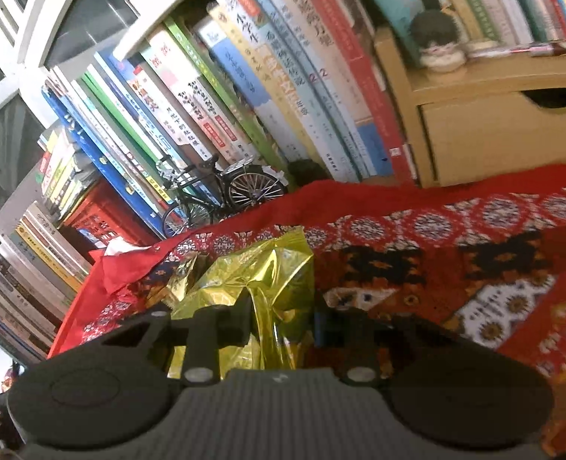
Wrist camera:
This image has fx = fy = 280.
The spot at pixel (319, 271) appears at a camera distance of 0.210 meters.
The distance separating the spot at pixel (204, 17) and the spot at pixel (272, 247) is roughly 0.210 meters.
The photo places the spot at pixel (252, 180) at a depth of 0.272 meters.
